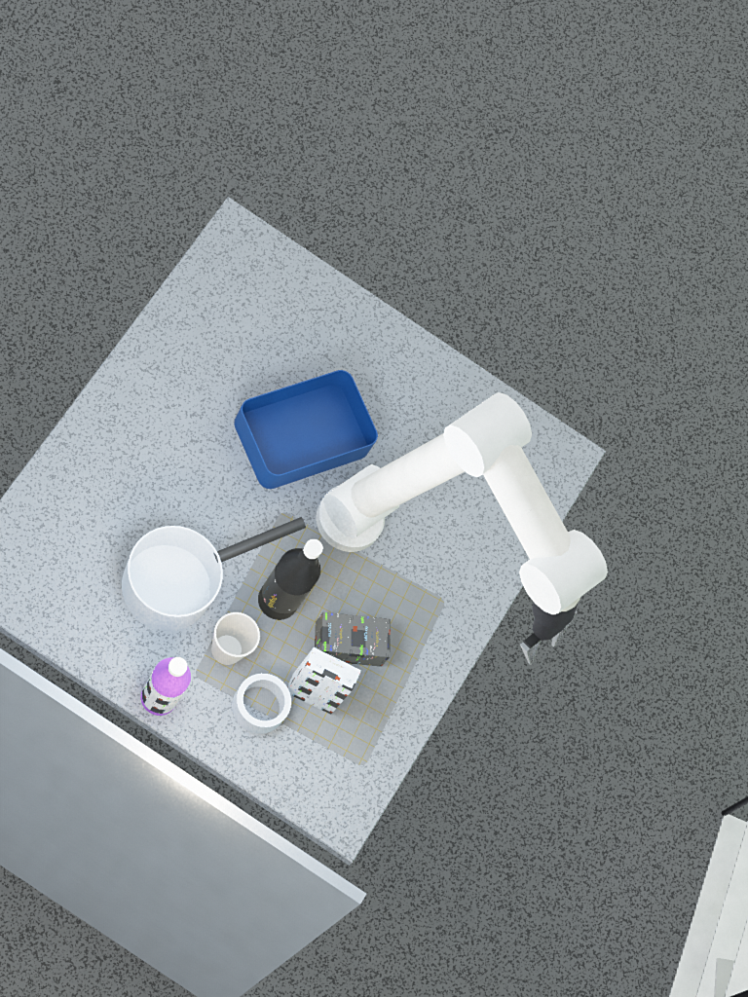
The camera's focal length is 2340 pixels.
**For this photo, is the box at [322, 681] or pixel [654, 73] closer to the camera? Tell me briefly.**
The box at [322, 681], it seems.

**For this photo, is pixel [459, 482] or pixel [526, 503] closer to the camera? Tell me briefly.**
Pixel [526, 503], it seems.

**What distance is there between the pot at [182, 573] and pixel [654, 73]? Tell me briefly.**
2.34 meters

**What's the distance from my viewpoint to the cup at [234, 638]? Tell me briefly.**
4.23 meters, roughly.

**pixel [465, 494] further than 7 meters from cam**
no

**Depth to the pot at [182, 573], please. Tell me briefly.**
Approximately 4.25 meters.

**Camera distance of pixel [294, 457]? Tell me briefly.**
Looks like 4.38 meters.

